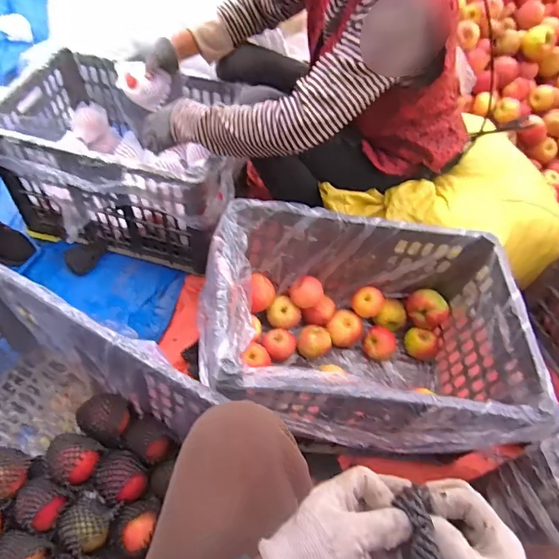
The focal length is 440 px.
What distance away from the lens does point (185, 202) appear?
0.87 m

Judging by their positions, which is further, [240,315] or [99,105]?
[99,105]

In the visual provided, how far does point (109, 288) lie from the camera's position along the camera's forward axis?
0.99 meters

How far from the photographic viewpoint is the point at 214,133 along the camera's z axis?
0.78 meters

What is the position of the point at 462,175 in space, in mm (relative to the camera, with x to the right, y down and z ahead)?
(416, -237, 1028)

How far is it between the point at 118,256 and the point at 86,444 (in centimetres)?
48.0

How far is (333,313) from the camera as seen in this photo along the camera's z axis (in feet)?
3.05

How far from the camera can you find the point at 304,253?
859 millimetres

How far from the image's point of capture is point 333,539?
1.058 ft

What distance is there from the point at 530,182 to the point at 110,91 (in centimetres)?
102.1

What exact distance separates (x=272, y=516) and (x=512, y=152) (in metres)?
0.96

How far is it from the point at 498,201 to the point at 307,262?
459 millimetres

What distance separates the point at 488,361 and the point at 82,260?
0.89 metres

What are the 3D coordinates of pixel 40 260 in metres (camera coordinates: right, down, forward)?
(-0.577, -0.045, 1.031)

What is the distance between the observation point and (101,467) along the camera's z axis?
2.316 feet

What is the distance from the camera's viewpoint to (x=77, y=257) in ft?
3.39

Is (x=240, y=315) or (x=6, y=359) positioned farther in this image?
(x=6, y=359)

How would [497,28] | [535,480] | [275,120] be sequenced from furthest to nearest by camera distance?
1. [497,28]
2. [275,120]
3. [535,480]

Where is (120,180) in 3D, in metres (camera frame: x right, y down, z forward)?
(-0.304, -0.189, 0.829)

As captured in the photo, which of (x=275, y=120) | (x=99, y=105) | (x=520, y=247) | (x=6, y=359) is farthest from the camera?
(x=99, y=105)

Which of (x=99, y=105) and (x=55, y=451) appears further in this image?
(x=99, y=105)

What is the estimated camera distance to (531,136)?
1.38 meters

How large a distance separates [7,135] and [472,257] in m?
0.93
